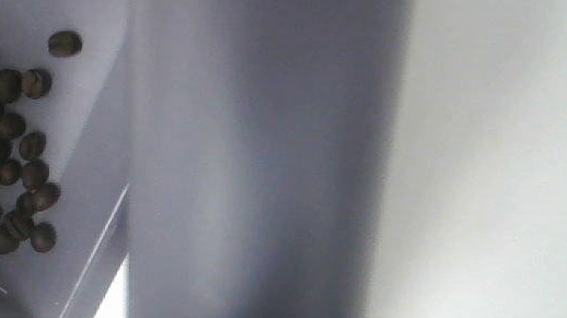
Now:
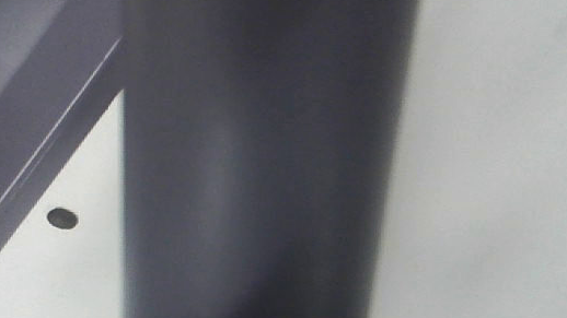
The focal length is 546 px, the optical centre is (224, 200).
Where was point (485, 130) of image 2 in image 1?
out of view
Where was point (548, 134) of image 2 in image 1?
out of view
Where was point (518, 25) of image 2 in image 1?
out of view
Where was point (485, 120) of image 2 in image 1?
out of view
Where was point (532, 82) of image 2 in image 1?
out of view
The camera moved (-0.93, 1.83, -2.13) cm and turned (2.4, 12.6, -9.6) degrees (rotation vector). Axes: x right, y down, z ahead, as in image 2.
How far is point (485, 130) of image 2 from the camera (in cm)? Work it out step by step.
Same point in image 1: out of view, so can't triangulate
Depth by eye ≈ 20.8 cm
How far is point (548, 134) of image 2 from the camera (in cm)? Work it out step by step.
Same point in image 1: out of view, so can't triangulate
Depth by eye ≈ 21.1 cm
